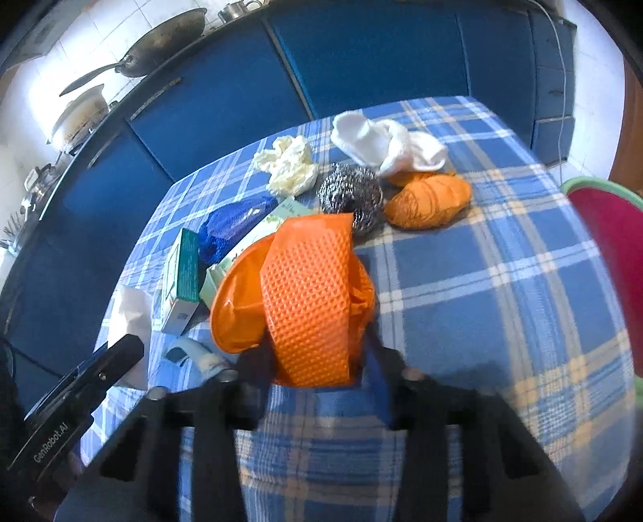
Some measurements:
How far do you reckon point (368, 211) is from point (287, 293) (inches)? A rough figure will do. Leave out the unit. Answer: 3
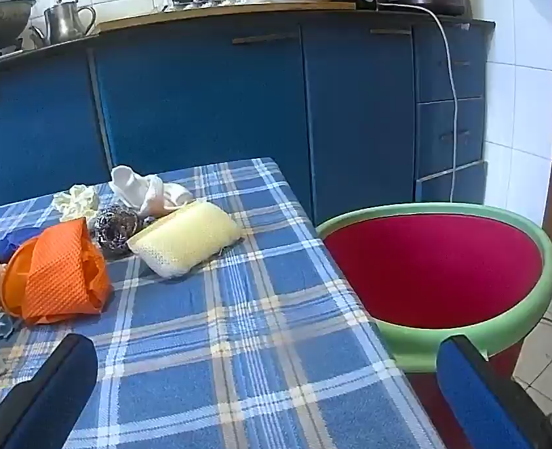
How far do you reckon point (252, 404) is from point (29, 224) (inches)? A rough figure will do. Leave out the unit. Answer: 17
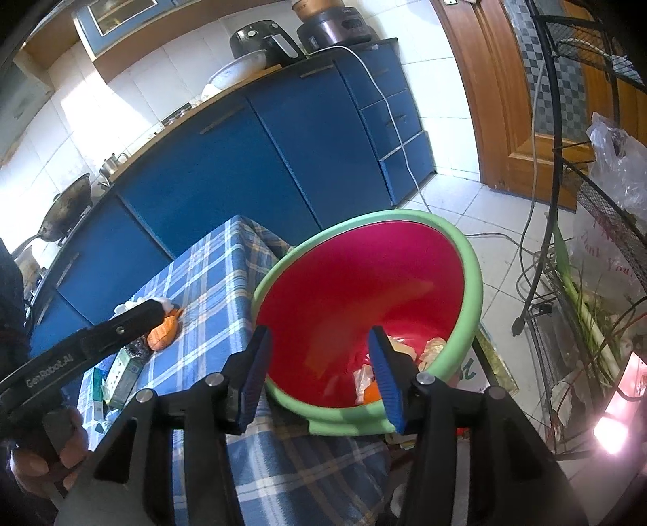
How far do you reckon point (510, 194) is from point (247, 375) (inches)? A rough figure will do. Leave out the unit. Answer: 50
